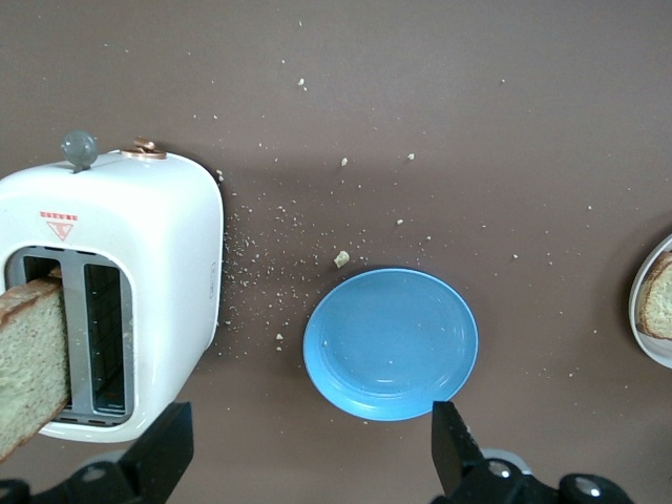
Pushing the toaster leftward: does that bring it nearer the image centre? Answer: No
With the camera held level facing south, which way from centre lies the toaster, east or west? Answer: East
